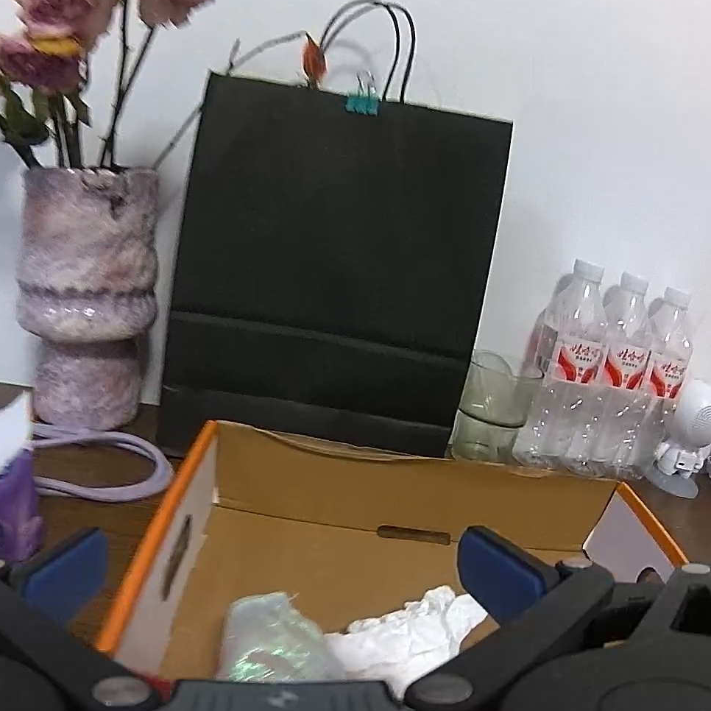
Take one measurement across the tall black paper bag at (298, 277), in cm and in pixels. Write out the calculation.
Physical span ~ 24.8 cm
Endpoints: (175, 259), (481, 305)
Span in pixels = sqrt((481 - 175)**2 + (305 - 259)**2) = 309 px
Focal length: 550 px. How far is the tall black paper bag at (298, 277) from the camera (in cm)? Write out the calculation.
Depth = focal length * physical span / span in pixels = 550 * 24.8 / 309 = 44.1 cm
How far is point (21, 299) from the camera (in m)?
0.45
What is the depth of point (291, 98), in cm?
39.0
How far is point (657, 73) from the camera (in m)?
0.42
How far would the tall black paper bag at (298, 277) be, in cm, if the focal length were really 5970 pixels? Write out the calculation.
Depth = focal length * physical span / span in pixels = 5970 * 24.8 / 309 = 479.1 cm
